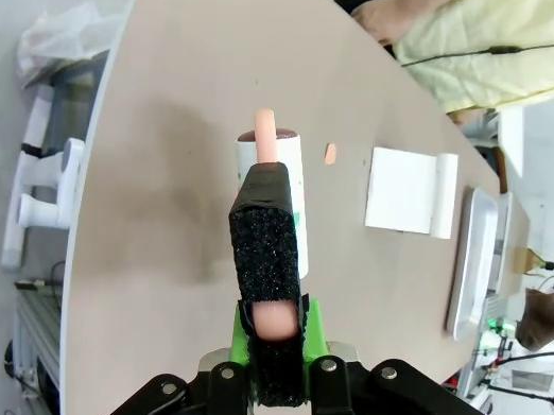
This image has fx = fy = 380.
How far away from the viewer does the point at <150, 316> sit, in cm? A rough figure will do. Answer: 27 cm.
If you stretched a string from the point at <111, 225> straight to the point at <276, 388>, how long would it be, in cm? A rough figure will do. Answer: 17 cm.
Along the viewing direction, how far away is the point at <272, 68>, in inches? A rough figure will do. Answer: 13 in.
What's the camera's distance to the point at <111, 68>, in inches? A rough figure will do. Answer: 9 in.
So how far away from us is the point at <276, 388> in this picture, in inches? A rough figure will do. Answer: 5 in.
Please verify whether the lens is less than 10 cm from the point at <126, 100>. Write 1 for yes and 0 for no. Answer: 0
